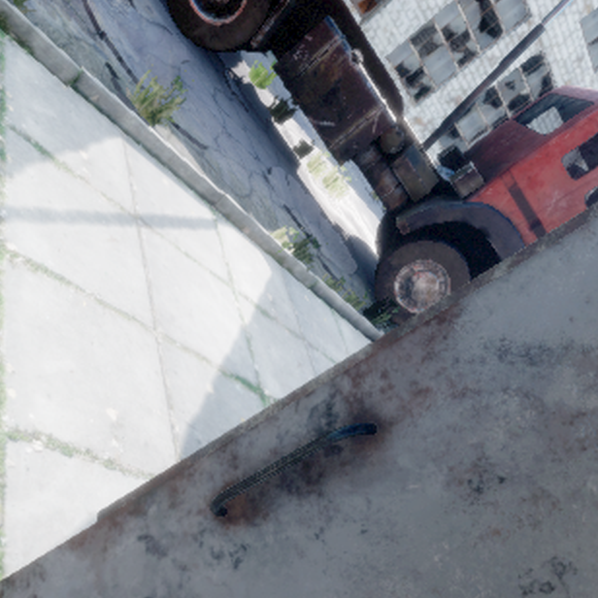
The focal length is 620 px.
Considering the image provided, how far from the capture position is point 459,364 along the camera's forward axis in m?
1.22

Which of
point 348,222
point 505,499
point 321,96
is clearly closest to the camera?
point 505,499

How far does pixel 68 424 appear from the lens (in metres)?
2.52

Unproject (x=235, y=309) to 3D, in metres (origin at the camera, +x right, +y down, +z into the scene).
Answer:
(-0.49, 0.11, 4.72)

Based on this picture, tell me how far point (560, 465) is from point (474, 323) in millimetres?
310

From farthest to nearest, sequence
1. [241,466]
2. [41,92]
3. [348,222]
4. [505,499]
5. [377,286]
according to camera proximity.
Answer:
[348,222]
[377,286]
[41,92]
[241,466]
[505,499]

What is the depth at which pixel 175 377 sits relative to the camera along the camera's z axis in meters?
3.44

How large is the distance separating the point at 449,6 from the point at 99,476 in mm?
47900

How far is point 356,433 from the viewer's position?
48.0 inches

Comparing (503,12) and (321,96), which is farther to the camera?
(503,12)

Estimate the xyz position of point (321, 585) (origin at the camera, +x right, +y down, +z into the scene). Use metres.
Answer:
(0.05, 0.59, 1.20)

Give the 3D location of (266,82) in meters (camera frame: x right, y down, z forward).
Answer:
(-0.54, -3.23, 10.41)

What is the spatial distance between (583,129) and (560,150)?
309 mm

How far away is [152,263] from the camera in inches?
158

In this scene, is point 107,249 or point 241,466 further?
point 107,249

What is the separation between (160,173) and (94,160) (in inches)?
33.9

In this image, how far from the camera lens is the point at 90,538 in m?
1.56

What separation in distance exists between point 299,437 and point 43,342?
178cm

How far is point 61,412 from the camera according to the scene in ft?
8.28

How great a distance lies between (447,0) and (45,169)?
25061 millimetres

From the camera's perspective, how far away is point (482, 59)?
27.7 metres

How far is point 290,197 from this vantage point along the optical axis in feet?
27.0
